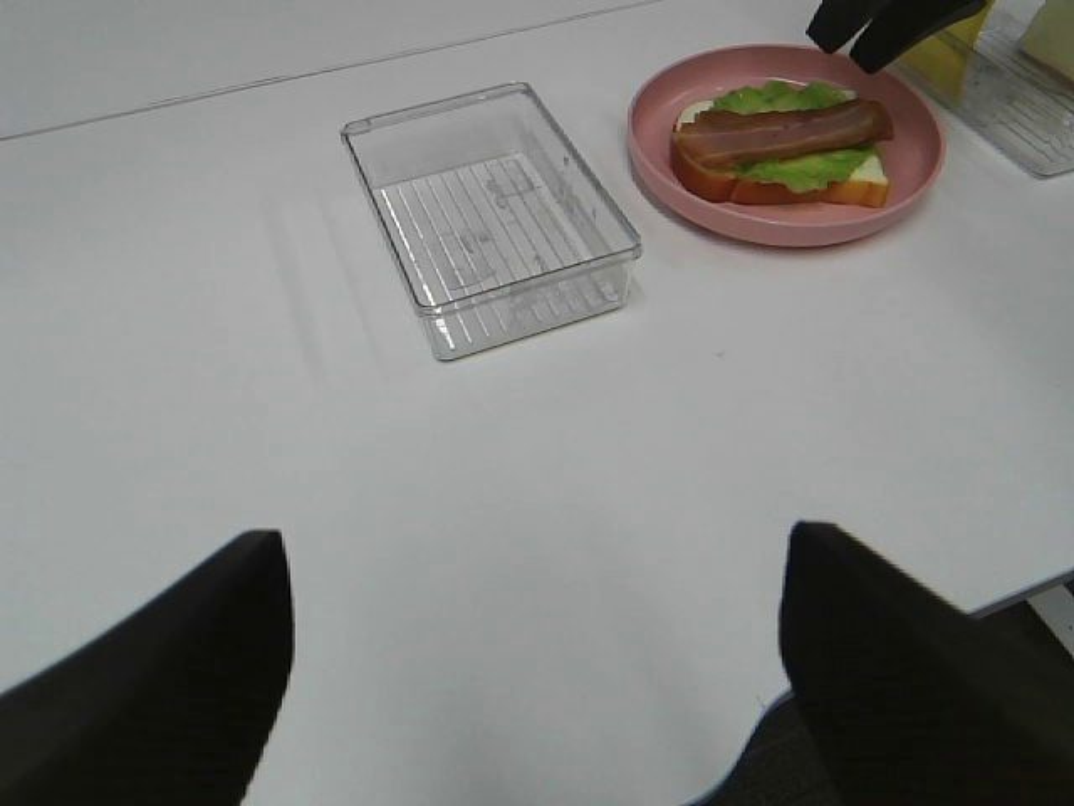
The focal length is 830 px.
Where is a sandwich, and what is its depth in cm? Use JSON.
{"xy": [774, 143], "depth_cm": 53.7}
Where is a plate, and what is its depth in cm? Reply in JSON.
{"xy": [912, 155], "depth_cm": 56.0}
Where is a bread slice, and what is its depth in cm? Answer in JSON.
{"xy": [866, 185], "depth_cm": 53.2}
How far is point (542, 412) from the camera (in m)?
0.450
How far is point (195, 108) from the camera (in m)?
0.653
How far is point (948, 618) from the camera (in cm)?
9.0
